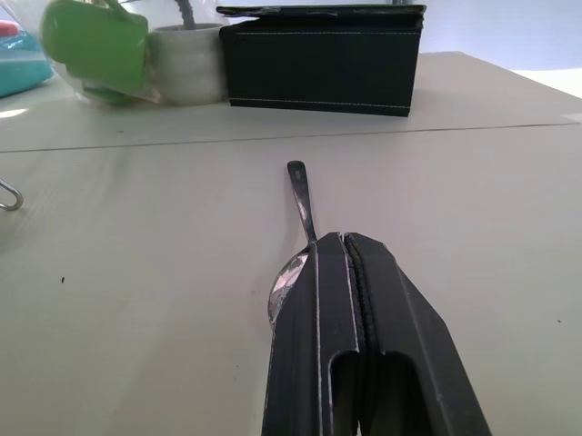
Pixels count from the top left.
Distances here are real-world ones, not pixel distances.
the point at (x=35, y=243) ↔ the point at (x=288, y=242) distance ... 14 centimetres
sensor-to-point at (x=377, y=266) distance ... 7 centimetres
the point at (x=111, y=165) vs the point at (x=312, y=219) closest ... The point at (x=312, y=219)
the point at (x=288, y=242) depth ... 19 centimetres
the point at (x=282, y=149) z-depth ... 30 centimetres
the point at (x=246, y=93) vs the point at (x=35, y=243) nearer camera ... The point at (x=35, y=243)
the point at (x=246, y=93) / the point at (x=111, y=165) distance ... 17 centimetres
